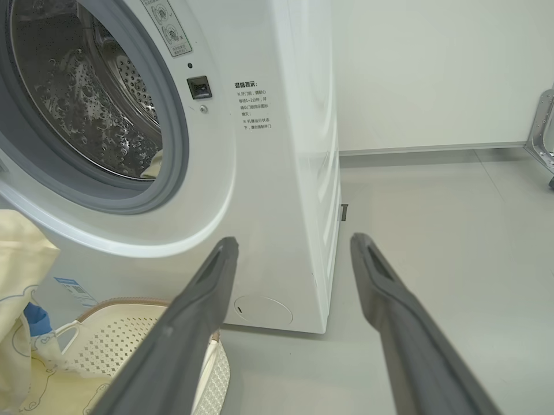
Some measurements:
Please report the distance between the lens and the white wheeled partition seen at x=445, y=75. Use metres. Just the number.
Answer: 0.697
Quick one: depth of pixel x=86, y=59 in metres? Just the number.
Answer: 0.547
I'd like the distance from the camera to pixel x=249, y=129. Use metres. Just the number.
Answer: 0.289
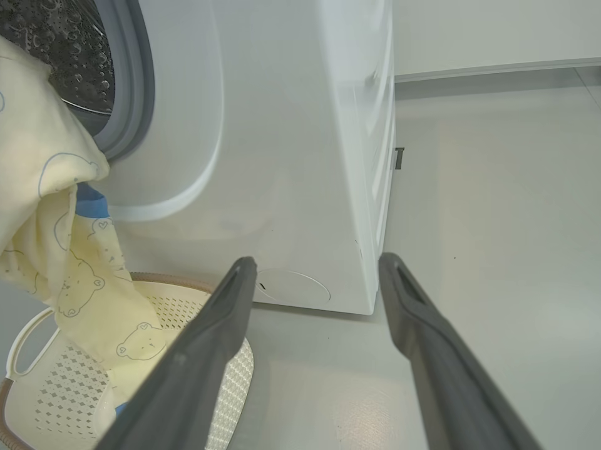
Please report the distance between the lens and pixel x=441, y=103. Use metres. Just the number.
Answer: 0.738
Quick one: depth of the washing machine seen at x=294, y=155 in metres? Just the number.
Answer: 0.236
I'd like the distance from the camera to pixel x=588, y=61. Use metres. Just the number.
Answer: 0.604
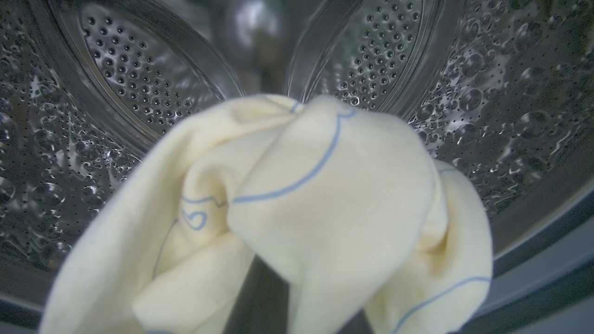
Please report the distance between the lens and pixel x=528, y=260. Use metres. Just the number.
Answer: 0.115
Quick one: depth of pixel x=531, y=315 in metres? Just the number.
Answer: 0.104
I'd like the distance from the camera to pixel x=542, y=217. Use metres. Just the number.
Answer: 0.117
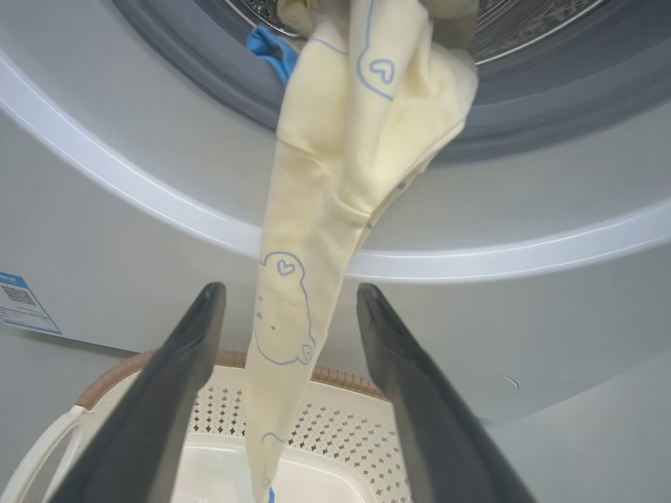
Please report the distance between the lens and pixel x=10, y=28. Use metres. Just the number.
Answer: 0.121
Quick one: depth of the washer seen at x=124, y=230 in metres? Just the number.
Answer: 0.193
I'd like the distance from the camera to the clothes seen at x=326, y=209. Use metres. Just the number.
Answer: 0.154
